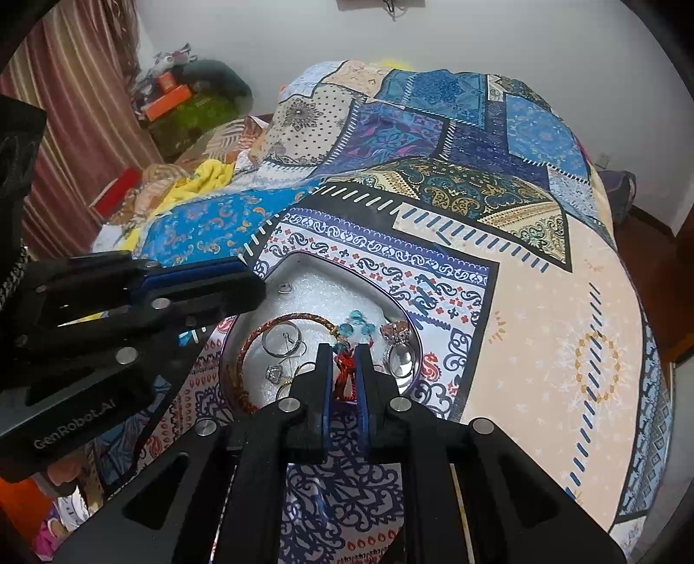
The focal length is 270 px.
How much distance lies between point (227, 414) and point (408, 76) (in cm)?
75.5

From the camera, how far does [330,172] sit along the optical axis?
1.237 ft

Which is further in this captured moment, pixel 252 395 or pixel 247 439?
pixel 252 395

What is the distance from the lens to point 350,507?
0.098 metres

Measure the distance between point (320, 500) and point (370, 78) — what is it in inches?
30.13

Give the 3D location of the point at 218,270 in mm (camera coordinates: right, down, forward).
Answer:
(-53, -7, 111)

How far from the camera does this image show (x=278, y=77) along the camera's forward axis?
1.195m

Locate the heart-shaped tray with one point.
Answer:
[408, 313]

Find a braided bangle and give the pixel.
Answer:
(256, 339)

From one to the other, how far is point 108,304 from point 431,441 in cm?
14.1

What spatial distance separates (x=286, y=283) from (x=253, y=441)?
10.7cm

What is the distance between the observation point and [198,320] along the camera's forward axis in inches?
3.58

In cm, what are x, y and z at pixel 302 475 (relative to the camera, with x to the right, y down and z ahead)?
(-1.8, 9.9, 11.4)

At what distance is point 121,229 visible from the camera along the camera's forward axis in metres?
0.636

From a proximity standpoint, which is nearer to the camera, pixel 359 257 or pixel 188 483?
pixel 188 483

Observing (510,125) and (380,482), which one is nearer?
(380,482)

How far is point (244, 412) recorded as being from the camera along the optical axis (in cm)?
11.5

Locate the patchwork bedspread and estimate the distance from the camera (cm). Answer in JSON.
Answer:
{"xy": [542, 304], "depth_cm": 15.2}

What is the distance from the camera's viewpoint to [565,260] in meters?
0.167

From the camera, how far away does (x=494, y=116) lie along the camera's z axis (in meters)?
0.425
